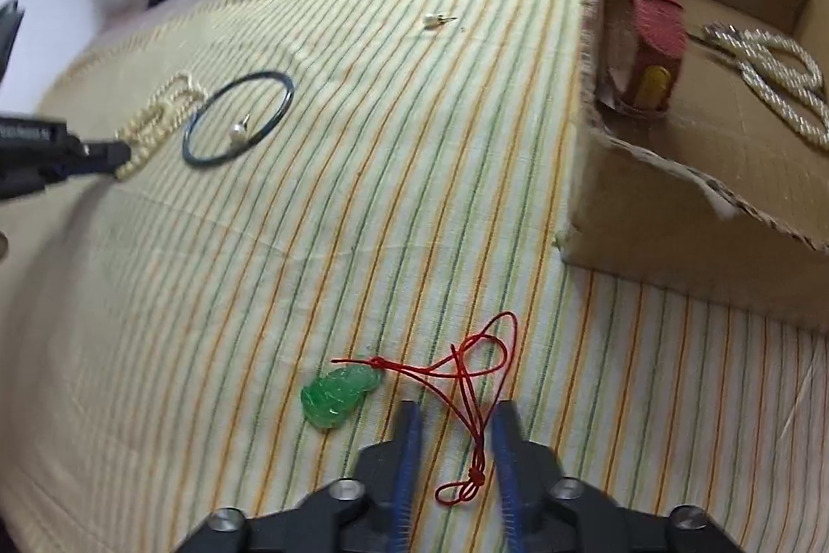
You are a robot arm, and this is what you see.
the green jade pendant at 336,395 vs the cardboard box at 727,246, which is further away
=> green jade pendant
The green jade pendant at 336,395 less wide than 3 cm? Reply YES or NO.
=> YES
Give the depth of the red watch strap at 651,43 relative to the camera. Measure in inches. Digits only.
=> 3.9
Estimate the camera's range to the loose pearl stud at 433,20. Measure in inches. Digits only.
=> 7.1
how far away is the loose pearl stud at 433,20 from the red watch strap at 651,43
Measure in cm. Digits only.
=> 13.4
